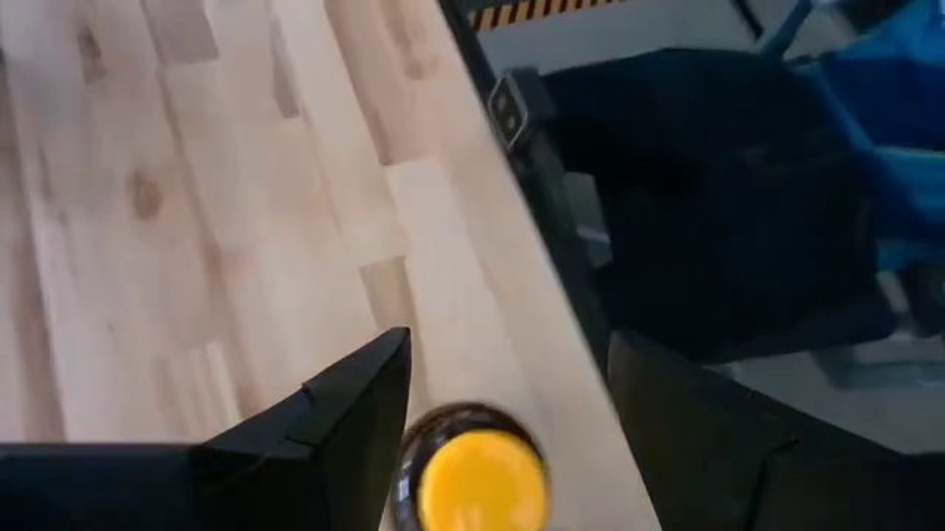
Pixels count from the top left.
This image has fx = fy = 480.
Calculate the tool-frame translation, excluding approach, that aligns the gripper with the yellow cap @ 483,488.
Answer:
0.7 centimeters to the left, then 8.2 centimeters down
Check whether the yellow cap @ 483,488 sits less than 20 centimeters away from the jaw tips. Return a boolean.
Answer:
true
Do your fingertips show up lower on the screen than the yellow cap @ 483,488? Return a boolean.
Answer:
false
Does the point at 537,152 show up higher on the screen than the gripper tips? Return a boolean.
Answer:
true
